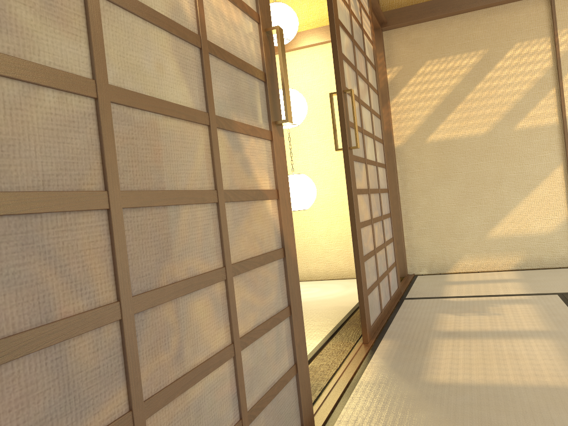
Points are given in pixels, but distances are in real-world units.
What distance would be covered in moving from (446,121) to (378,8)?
1.13 metres

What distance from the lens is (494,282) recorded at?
369cm

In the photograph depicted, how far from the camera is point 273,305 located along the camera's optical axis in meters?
1.41

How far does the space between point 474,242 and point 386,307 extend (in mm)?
1640

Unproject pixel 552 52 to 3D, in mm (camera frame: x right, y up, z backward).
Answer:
(2193, 1310, -4014)

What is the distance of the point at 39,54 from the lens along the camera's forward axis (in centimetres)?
70

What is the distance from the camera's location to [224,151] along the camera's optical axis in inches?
47.7

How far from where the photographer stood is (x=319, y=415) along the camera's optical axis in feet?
5.58

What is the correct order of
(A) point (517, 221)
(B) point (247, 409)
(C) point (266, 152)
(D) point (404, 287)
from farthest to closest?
(A) point (517, 221)
(D) point (404, 287)
(C) point (266, 152)
(B) point (247, 409)

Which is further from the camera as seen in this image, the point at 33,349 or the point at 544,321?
the point at 544,321

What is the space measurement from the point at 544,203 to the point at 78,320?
13.7 feet

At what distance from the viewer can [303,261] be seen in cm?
482

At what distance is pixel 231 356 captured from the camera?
1136mm

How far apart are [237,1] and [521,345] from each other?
6.13ft

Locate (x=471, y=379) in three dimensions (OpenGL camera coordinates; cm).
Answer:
(71, -63, -187)

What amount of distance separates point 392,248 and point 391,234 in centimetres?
11

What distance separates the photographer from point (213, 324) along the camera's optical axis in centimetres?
108

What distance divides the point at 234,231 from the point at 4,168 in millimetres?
644

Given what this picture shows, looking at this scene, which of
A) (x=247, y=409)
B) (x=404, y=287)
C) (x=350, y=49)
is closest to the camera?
(x=247, y=409)

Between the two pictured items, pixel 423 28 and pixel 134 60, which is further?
pixel 423 28

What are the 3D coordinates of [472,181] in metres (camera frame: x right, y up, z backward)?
(1.64, 0.27, -4.27)

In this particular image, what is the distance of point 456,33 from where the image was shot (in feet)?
14.0
